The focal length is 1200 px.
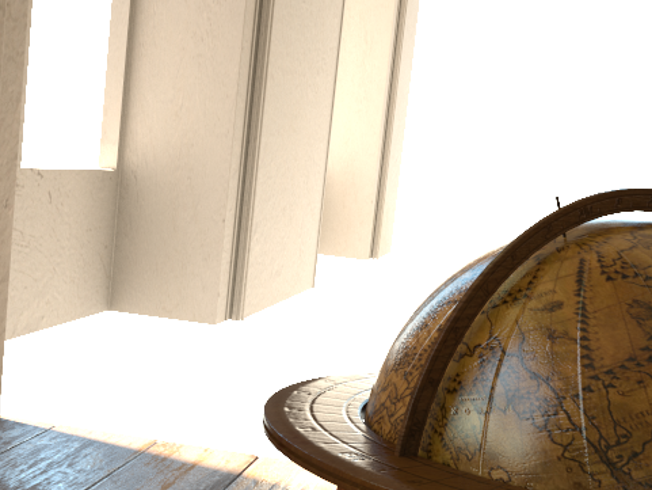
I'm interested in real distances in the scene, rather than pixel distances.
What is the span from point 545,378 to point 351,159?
611 inches

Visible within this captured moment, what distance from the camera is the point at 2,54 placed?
5274mm

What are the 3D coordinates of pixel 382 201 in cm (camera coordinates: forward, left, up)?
(1766, -83, 63)

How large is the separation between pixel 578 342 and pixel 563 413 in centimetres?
12

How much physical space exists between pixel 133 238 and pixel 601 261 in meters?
8.00

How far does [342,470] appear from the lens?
178 centimetres

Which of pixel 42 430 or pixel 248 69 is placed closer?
pixel 42 430

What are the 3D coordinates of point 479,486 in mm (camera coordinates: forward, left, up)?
(1754, -226, -356)

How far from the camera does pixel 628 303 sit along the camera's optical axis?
1.86 meters

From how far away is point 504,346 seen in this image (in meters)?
1.88

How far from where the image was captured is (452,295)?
206 centimetres

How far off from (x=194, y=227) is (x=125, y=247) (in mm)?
605

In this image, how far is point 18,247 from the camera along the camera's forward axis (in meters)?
7.96

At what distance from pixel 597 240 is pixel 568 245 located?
5 cm

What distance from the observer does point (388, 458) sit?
1865 mm

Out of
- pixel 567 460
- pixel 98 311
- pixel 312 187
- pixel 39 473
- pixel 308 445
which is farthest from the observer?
pixel 312 187

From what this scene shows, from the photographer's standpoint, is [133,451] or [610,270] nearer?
[610,270]

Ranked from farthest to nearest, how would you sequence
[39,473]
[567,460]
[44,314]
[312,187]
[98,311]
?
[312,187], [98,311], [44,314], [39,473], [567,460]

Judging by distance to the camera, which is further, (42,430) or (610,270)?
(42,430)

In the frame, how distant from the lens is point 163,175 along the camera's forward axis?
9609 mm

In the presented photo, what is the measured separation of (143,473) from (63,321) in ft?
12.8

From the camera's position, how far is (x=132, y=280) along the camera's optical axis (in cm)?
971

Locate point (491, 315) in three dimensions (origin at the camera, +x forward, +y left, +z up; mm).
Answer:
(1938, -267, -114)
